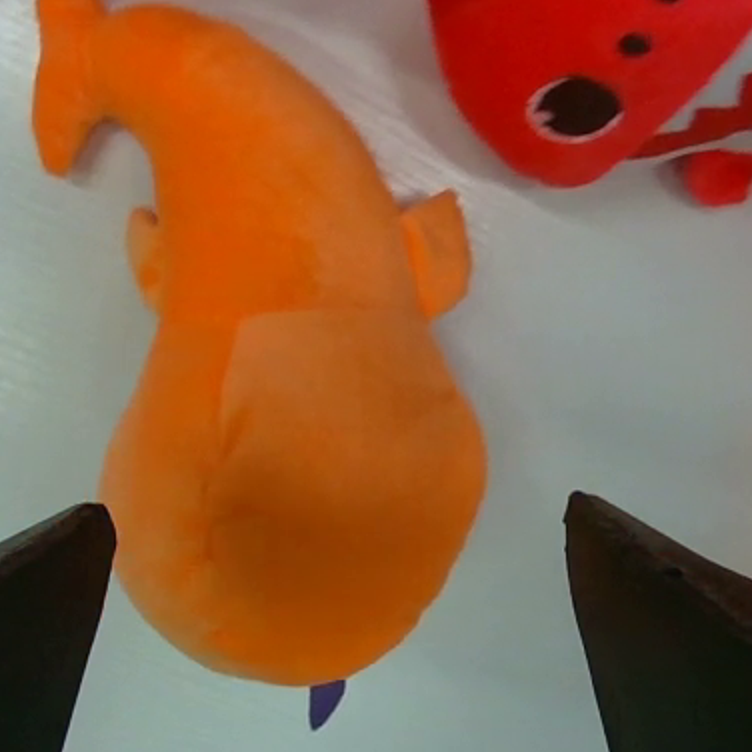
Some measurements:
[request] With the camera turning rightward, would whatever is at the centre of the current view leave the shot earlier or later than the tail fin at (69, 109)?
[reply] Later
[request] If you reflected this image in a mirror held along its side edge, would the reflection show the tail fin to the left or right of the orange toy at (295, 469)?
[reply] Right
